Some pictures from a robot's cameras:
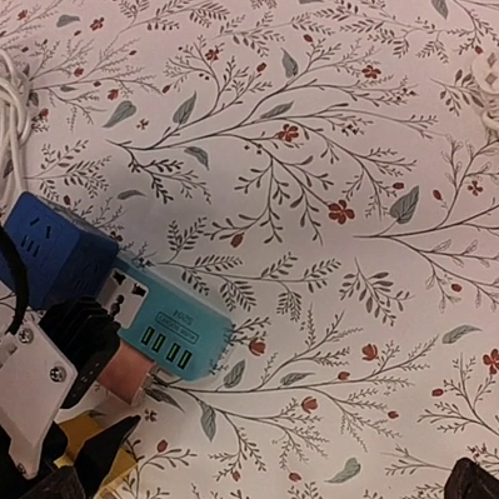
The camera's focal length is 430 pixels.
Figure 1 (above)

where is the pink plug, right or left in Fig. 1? left
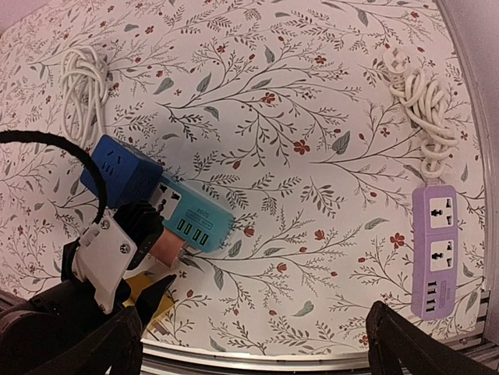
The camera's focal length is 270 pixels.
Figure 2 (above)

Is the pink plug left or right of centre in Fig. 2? left
